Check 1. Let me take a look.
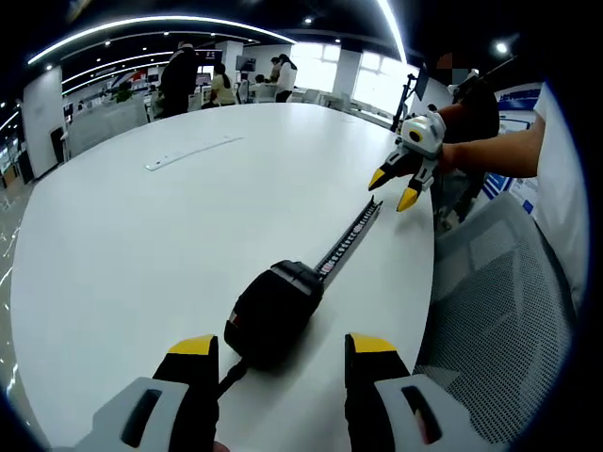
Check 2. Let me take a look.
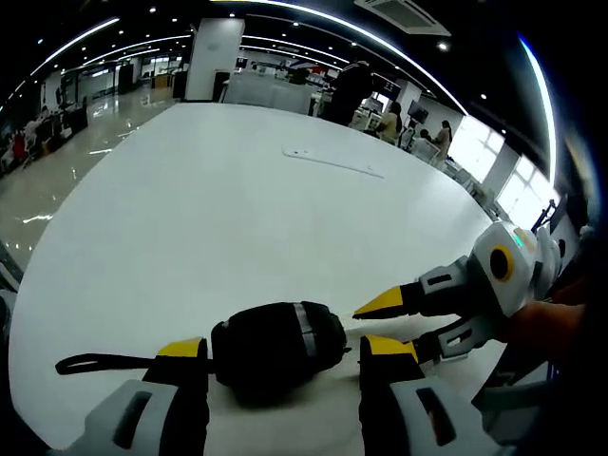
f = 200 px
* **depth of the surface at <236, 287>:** 7.6 in
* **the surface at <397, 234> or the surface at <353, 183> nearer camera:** The surface at <397, 234>
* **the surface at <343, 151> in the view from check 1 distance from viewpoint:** 23.8 in
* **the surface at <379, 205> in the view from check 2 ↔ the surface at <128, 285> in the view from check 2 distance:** 17.5 in
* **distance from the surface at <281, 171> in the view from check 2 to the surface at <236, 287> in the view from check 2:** 10.4 in
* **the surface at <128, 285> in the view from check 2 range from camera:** 6.0 in
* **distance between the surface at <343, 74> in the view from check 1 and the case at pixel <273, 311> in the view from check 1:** 238.7 in
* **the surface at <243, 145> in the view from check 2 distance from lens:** 16.9 in
